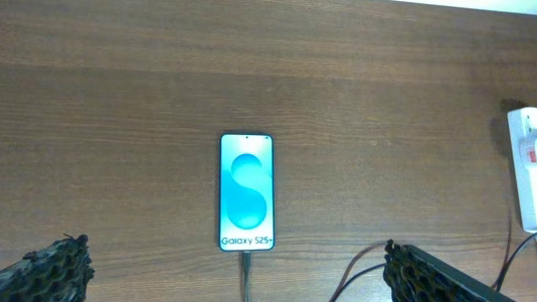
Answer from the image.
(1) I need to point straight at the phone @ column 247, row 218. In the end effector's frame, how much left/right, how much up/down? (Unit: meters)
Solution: right: 0.004 m, then down: 0.212 m
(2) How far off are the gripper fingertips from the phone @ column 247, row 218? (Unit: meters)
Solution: 0.352 m
